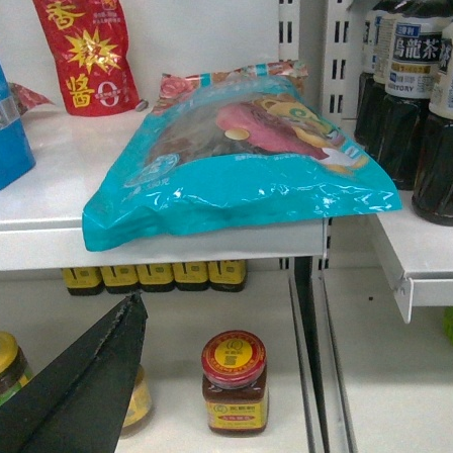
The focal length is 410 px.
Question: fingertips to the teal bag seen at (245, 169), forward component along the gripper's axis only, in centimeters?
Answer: 17.6 cm

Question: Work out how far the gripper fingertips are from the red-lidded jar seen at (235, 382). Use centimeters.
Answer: 35.5 cm

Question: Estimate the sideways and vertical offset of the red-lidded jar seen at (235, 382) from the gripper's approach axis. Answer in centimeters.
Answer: Left by 4.6 cm, then down by 28.9 cm

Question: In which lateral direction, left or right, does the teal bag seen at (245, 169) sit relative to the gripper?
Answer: Left

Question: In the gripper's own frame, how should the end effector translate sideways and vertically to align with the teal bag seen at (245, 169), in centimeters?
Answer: Left by 2.6 cm, then down by 3.9 cm

